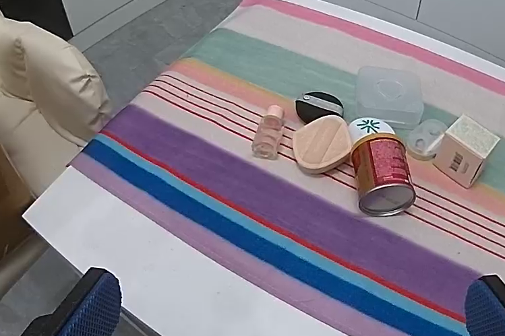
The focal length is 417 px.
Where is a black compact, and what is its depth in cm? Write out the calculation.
Pixel: (319, 105)
Edge pixels: (296, 109), (341, 101)
Apparent size = sqrt((341 - 296)**2 + (109 - 101)**2) = 46 px
Actual size ~ 5.4 cm
Distance from the camera = focal length * actual size / apparent size = 417 * 5.4 / 46 = 49.0 cm
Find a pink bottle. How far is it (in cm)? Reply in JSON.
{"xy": [268, 133], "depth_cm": 46.4}
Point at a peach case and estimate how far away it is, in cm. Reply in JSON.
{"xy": [322, 144], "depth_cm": 43.1}
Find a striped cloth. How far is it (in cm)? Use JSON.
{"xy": [288, 203], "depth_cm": 41.1}
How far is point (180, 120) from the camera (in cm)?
48.0
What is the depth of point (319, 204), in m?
0.411
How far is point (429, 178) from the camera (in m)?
0.432
